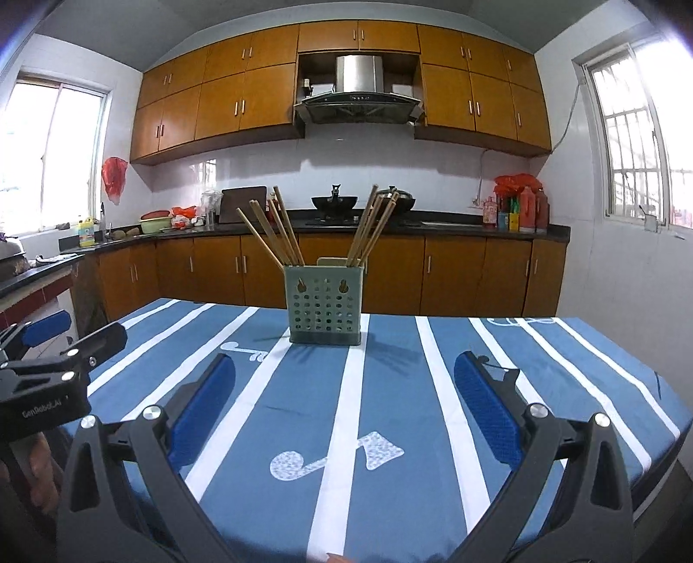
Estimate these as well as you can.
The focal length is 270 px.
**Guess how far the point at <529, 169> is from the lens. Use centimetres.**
About 185.1 centimetres from the camera.

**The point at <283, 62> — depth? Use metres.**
Around 1.422 metres.

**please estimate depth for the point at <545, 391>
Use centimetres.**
Maybe 29.0 centimetres.

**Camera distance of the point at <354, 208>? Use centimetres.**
It's roughly 205.2 centimetres from the lens.

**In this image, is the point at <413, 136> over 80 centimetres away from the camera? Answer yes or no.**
yes

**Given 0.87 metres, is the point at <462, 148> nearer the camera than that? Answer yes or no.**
no

